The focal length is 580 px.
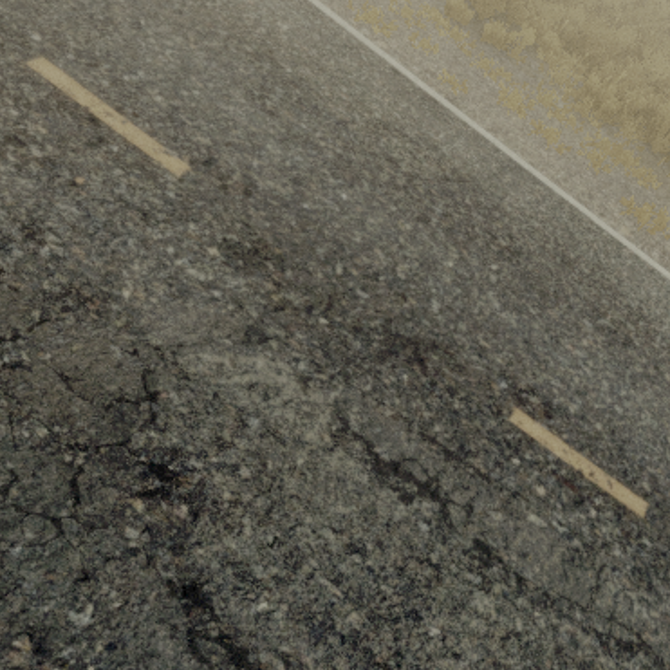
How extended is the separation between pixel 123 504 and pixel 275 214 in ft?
9.35

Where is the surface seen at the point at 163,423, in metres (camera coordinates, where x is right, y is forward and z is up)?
(-1.14, 4.02, -0.63)

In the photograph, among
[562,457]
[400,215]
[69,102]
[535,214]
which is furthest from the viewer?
[535,214]

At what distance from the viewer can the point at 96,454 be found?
150 inches

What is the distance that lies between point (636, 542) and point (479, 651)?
1.86 meters

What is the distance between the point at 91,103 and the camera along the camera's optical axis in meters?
5.47

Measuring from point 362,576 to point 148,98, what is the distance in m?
4.54

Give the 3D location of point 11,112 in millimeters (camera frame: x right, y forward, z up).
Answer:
(-2456, 5158, 1643)

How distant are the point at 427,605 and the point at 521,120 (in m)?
6.89

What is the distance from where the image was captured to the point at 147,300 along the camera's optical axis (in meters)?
4.52

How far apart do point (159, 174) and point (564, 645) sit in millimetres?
4943

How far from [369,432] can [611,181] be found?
6.03 meters

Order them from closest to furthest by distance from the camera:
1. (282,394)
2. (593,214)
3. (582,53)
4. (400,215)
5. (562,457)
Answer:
(282,394)
(562,457)
(400,215)
(593,214)
(582,53)

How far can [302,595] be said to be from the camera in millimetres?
3601

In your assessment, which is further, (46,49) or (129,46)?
(129,46)

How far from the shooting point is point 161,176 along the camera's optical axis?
17.2ft

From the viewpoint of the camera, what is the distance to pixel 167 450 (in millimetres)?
3924

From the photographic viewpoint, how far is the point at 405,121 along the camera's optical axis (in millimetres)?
6972

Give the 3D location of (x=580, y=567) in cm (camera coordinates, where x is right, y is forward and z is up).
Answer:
(198, 423, -188)

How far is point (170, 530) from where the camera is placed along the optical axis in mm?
3640

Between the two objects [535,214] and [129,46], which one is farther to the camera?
[535,214]

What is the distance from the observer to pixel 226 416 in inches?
164

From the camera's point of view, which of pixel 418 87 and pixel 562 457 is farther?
pixel 418 87
